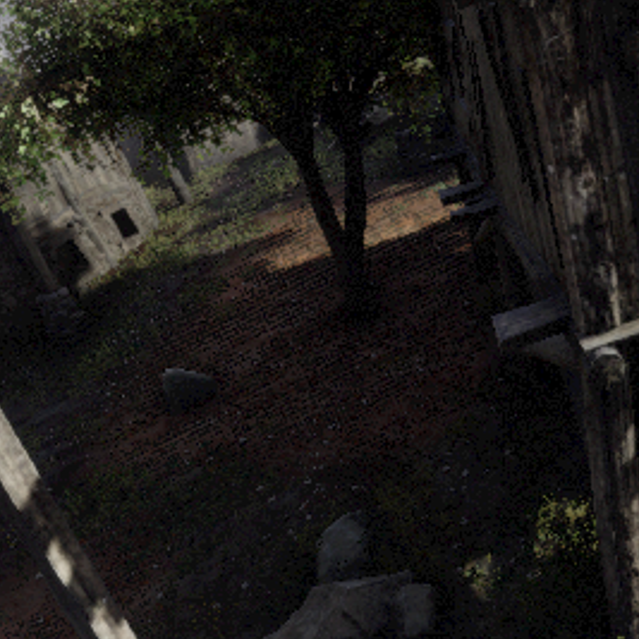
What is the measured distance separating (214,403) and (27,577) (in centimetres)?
411

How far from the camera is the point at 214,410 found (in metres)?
14.6

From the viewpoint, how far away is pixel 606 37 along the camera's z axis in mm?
5069

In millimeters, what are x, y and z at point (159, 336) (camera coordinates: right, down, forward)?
(-3429, 353, 18391)

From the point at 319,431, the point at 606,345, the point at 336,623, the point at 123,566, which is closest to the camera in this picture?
the point at 606,345

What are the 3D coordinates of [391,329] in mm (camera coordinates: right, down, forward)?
(1471, 175, 14792)

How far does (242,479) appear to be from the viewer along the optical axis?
12282 mm

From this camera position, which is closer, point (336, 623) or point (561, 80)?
point (561, 80)

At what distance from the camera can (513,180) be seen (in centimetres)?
768

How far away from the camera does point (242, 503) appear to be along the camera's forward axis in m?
11.9

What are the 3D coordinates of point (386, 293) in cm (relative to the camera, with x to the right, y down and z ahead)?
(152, -57, 1631)

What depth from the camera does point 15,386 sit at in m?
18.3

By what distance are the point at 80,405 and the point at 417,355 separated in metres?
7.17

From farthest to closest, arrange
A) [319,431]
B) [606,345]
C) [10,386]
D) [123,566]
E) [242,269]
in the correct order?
[242,269], [10,386], [319,431], [123,566], [606,345]

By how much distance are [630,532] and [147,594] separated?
6888 mm

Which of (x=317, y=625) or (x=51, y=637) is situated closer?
(x=317, y=625)

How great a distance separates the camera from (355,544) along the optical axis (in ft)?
32.5

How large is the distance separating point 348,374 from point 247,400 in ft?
6.28

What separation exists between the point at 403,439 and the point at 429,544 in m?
2.43

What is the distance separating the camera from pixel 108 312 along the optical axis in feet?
67.9

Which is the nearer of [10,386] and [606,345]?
[606,345]

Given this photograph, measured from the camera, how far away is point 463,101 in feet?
36.0

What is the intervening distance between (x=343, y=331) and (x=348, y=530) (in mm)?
5869
